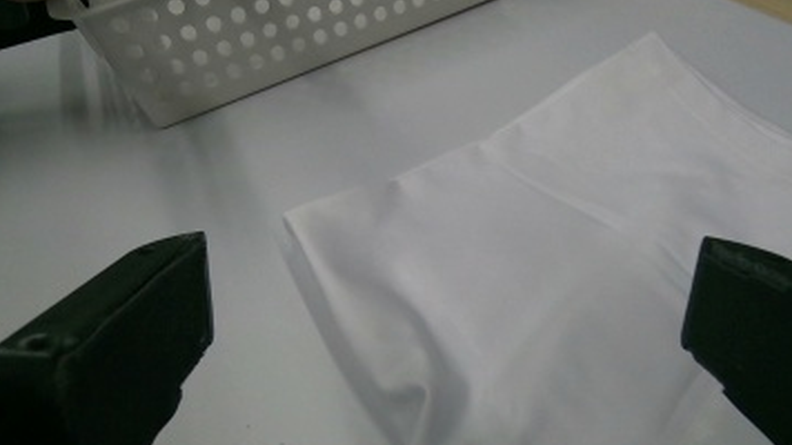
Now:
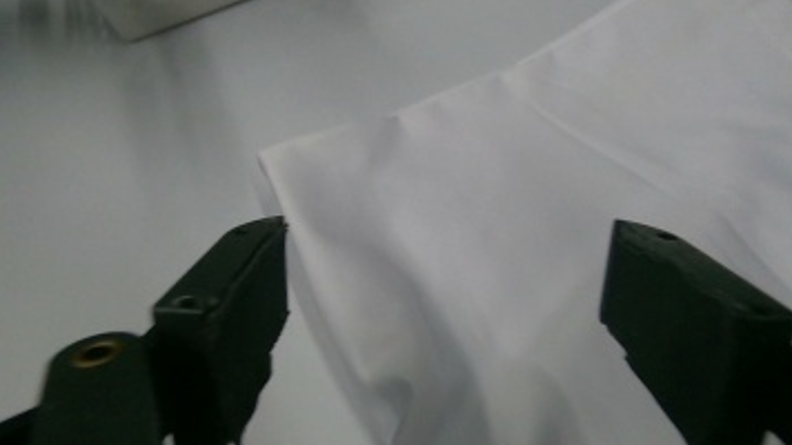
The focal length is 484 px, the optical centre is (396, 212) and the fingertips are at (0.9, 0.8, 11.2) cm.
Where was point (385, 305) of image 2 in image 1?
[398, 329]
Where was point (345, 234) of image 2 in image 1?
[361, 276]
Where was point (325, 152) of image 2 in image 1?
[339, 211]
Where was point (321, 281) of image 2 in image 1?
[343, 312]
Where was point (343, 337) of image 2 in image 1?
[364, 356]
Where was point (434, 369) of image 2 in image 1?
[442, 377]
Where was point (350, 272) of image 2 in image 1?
[367, 304]
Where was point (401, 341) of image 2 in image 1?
[413, 356]
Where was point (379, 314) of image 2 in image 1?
[393, 337]
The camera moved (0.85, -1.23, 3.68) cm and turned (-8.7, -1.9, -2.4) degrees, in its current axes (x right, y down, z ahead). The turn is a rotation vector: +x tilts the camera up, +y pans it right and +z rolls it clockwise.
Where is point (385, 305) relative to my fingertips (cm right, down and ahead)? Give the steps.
In image 1: (398, 329)
Lens distortion: small
Without the rotation = (398, 329) rotated by (8.7, 1.9, 2.4) degrees = (411, 254)
Shift in y = 254 - 305 = -51 px
Pixels from centre = 254 - 212 = 42 px
Depth = (focal length * move down - pixels from centre * move ahead) / shift = (484 * (-1.23) - 42 * 3.68) / (-51) = (-595.32 - 154.56) / (-51) = -749.88 / (-51) = 14.7 cm
Right of the camera = (x - centre x) * depth / focal length = (385 - 396) * 14.7 / 484 = -0.3 cm
Down from the camera = (y - centre y) * depth / focal length = (305 - 212) * 14.7 / 484 = 2.8 cm
From the fingertips = (right, down, depth) - fingertips = (-0.3, 2.8, 14.7) - (0.9, 0.8, 11.2) = (-1.2, 2.0, 3.5) cm
Between the fingers? no
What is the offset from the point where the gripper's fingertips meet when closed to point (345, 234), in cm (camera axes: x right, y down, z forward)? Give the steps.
In image 1: (361, 276)
Lens distortion: small
Without the rotation = (361, 276) rotated by (8.7, 1.9, 2.4) degrees = (376, 201)
Shift in y = 201 - 234 = -33 px
Pixels from centre = 201 - 212 = -11 px
Depth = (focal length * move down - pixels from centre * move ahead) / shift = (484 * (-1.23) - (-11) * 3.68) / (-33) = (-595.32 - (-40.48)) / (-33) = -554.84 / (-33) = 16.8 cm
Right of the camera = (x - centre x) * depth / focal length = (345 - 396) * 16.8 / 484 = -1.8 cm
Down from the camera = (y - centre y) * depth / focal length = (234 - 212) * 16.8 / 484 = 0.8 cm
From the fingertips = (right, down, depth) - fingertips = (-1.8, 0.8, 16.8) - (0.9, 0.8, 11.2) = (-2.7, 0.0, 5.6) cm
Between the fingers? no
